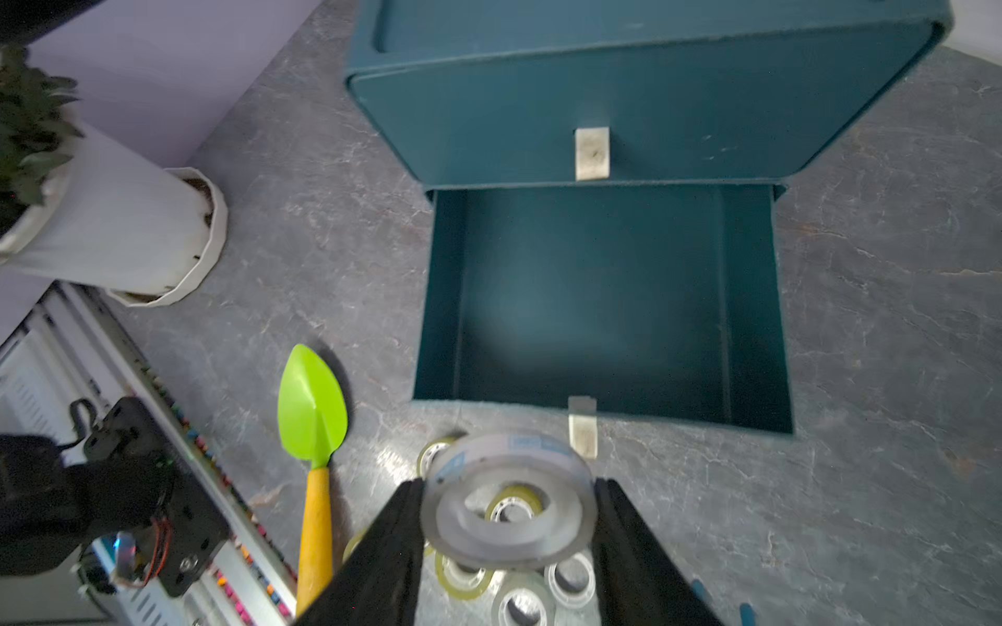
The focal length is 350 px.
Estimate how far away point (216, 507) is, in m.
0.34
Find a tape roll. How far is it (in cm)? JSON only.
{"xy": [464, 531], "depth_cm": 9.1}
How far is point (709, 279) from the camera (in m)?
0.24
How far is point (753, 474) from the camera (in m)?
0.27
